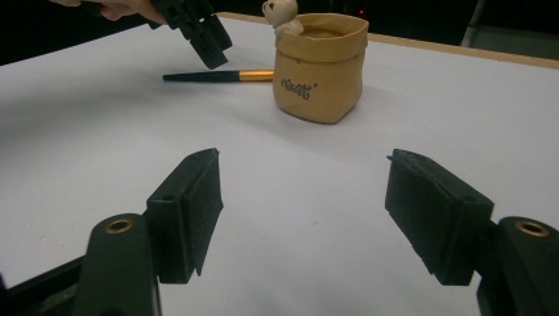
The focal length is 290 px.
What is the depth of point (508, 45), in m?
1.311
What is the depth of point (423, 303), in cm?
13.7
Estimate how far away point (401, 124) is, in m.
0.254
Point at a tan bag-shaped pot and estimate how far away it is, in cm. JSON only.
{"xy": [319, 55], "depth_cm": 22.1}
